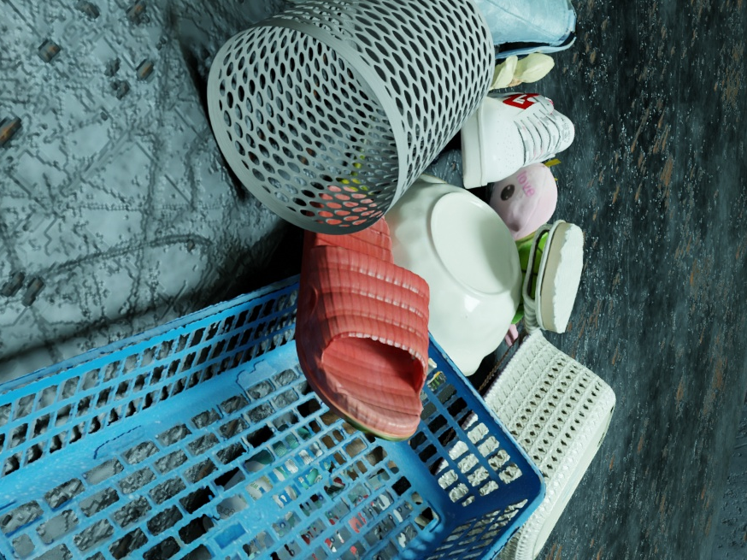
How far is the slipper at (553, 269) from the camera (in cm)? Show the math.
Opposite edges: (563, 220), (540, 328)
True span parallel to the image plane: about 11.7 cm
Apparent span = sqrt((563 - 540)^2 + (328 - 220)^2) = 110 px
Focal length: about 780 px
Depth = focal length * true span / apparent span = 780 * 11.7 / 110 = 83.0 cm
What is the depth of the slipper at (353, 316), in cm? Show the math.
Opposite edges: (382, 218), (381, 437)
True span parallel to the image plane: about 16.8 cm
Apparent span = sqrt((382 - 381)^2 + (437 - 218)^2) = 219 px
Depth = focal length * true span / apparent span = 780 * 16.8 / 219 = 59.8 cm
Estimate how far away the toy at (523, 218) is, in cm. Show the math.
Opposite edges: (554, 179), (505, 341)
True span parallel to the image plane: about 20.0 cm
Apparent span = sqrt((554 - 505)^2 + (341 - 179)^2) = 169 px
Depth = focal length * true span / apparent span = 780 * 20.0 / 169 = 92.3 cm
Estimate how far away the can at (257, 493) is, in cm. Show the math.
Opposite edges: (214, 540), (321, 452)
True span parallel to the image plane: about 10.9 cm
Apparent span = sqrt((321 - 214)^2 + (540 - 452)^2) = 139 px
Depth = focal length * true span / apparent span = 780 * 10.9 / 139 = 61.2 cm
